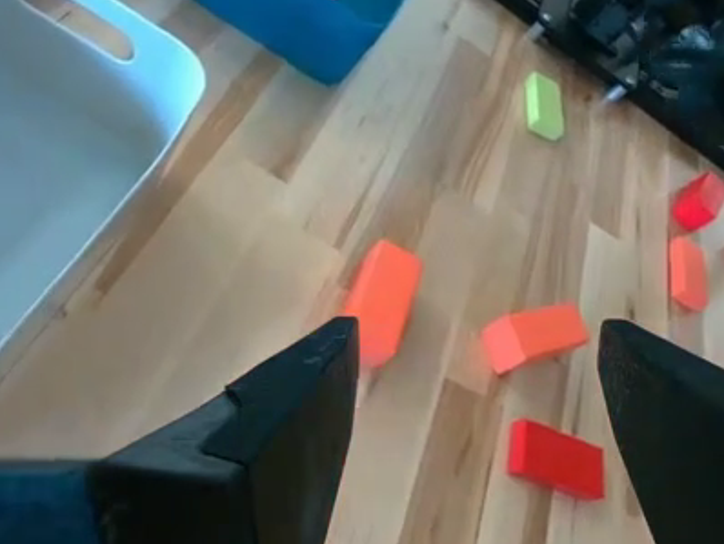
To slide the orange block at (528, 337) to the horizontal centre of the photo, which way should it move, right or left?
A. left
B. right
A
Suppose the picture is rotated 180 degrees. Which side of the gripper would the red block at (555, 459) then be on, left or right?
A. left
B. right
A
